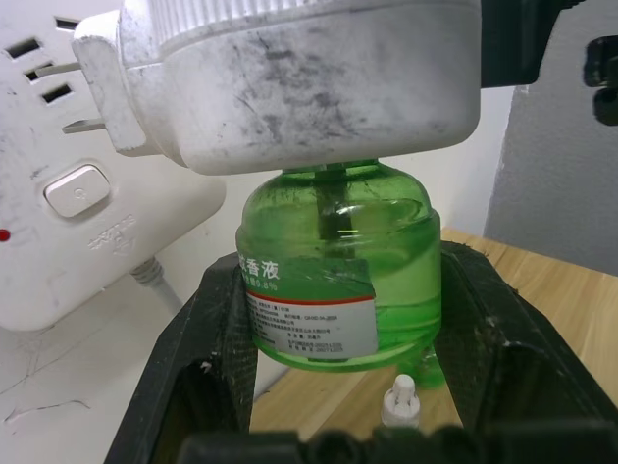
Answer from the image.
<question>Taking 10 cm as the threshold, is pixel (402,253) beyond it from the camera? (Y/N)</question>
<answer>N</answer>
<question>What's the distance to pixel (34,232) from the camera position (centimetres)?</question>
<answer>12 cm</answer>
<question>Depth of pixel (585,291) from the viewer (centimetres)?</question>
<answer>44 cm</answer>
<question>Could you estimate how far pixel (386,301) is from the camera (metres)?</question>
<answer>0.07 m</answer>
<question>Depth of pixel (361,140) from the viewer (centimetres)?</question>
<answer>6 cm</answer>
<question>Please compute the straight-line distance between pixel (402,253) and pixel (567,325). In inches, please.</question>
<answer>17 in</answer>
